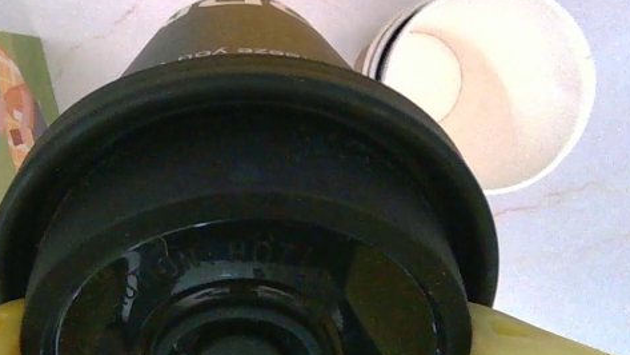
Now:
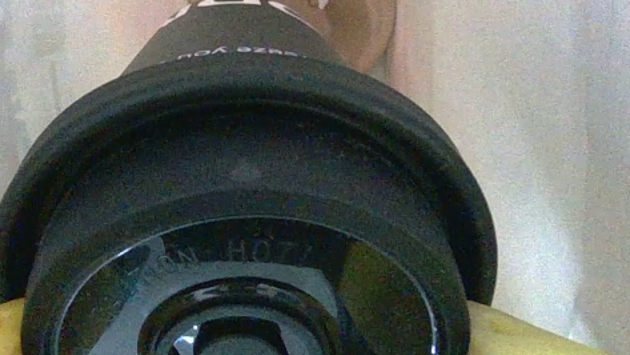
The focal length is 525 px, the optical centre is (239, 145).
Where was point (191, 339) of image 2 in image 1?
moved
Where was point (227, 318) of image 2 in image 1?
moved
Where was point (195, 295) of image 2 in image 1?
moved
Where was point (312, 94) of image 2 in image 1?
moved
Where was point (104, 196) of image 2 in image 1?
on the gripper
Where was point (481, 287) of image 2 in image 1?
on the gripper
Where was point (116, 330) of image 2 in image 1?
moved
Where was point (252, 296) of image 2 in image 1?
moved
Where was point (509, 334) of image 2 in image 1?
on the gripper
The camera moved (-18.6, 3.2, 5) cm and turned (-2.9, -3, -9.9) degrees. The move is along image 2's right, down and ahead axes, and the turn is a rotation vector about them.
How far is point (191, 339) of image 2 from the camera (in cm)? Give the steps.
Same point in image 1: it moved, so can't triangulate
Estimated depth: about 7.5 cm
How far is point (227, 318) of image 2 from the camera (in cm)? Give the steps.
Same point in image 1: it moved, so can't triangulate
Estimated depth: about 7.5 cm
